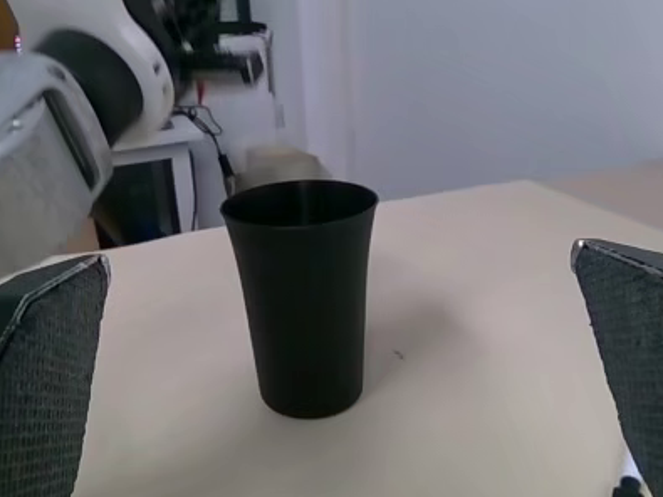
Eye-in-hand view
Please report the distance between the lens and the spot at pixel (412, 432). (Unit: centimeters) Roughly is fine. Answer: approximately 34 cm
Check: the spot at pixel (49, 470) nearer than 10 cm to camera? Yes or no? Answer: yes
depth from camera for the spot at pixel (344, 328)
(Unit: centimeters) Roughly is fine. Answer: approximately 34 cm
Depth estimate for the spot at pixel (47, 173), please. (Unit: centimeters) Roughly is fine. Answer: approximately 20 cm
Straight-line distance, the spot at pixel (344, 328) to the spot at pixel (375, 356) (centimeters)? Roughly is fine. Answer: approximately 8 cm
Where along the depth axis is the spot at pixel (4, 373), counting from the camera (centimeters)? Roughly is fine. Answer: approximately 6 cm
